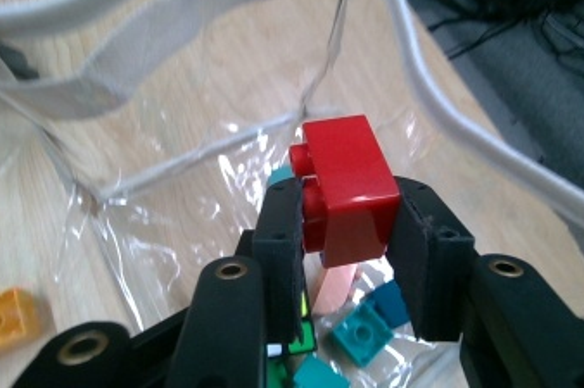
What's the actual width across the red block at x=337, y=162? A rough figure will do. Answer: Approx. 2 cm.
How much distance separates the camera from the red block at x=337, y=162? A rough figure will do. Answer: Approx. 10 cm.
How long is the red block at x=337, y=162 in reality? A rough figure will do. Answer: Approx. 4 cm.
